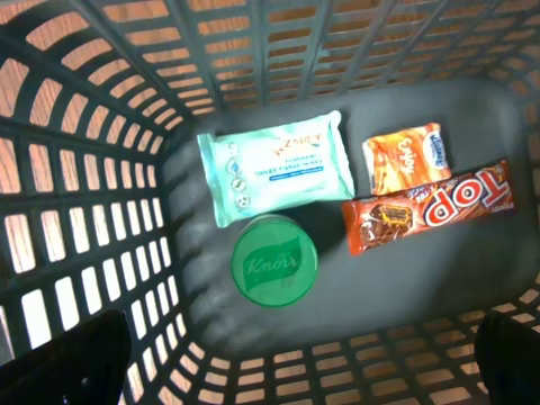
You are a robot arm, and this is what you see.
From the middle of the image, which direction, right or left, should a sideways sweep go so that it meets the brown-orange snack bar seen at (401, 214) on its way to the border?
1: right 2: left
1
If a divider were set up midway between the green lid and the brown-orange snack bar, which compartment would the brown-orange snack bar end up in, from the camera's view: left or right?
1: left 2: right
2
